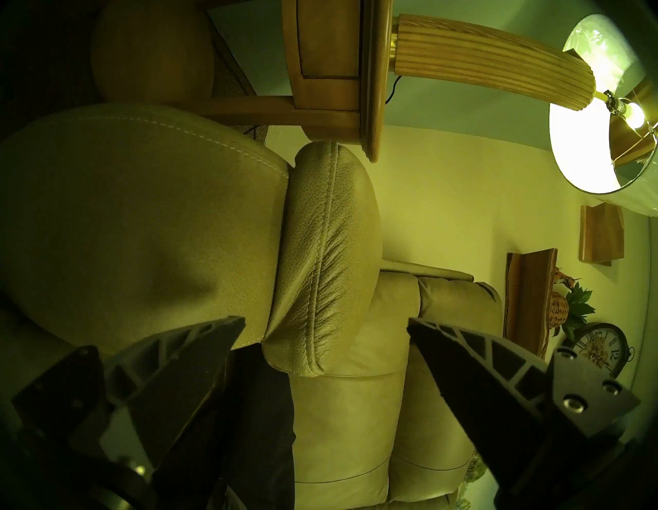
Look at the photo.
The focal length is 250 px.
**Give me the range from the camera to pixel <410, 453>. Use centimeters.**
62.5 centimeters.

**Pixel <412, 128> closer than pixel <315, 421>?**
No.

**What's the range from the camera to pixel <405, 279>, in centimeters?**
67.2 centimeters.

**Find the depth of pixel <407, 356>. Use centimeters.**
67.0 centimeters.

**camera to pixel <540, 154> distance pls
Use centimeters.**
114.9 centimeters.

**the depth at pixel <477, 184>, in centimeters?**
117.8 centimeters.

